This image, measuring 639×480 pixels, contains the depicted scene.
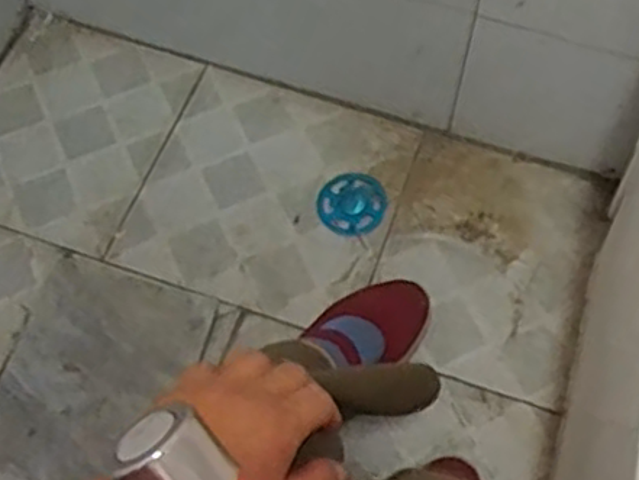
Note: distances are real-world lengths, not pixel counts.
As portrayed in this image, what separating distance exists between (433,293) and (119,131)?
1.397ft

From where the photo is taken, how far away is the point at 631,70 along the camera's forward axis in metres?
0.85

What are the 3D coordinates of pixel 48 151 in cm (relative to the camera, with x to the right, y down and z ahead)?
(-33.1, -10.9, 104.6)

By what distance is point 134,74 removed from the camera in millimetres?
1056

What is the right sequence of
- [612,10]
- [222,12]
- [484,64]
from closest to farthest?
1. [612,10]
2. [484,64]
3. [222,12]

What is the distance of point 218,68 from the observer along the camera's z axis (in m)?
1.08

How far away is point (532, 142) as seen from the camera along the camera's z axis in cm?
101.1

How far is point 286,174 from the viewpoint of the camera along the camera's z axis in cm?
101.4

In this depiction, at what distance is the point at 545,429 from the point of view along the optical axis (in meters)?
0.89

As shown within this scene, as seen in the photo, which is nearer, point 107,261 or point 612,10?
point 612,10

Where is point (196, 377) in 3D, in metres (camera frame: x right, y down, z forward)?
(-0.066, 0.074, 0.463)

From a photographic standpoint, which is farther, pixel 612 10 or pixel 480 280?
pixel 480 280

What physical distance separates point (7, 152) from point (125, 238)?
177 millimetres

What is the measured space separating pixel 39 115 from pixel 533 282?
0.61 meters

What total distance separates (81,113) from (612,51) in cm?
61.1

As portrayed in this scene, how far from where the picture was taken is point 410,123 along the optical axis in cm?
106.3

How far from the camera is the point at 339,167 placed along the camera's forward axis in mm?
1022

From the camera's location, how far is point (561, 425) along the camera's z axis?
0.90 metres

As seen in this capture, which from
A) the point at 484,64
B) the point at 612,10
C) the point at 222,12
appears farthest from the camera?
the point at 222,12

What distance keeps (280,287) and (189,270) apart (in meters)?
0.10

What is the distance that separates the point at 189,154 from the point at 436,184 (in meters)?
0.30

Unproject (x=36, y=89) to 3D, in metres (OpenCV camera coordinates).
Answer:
(-0.337, -0.181, 1.018)
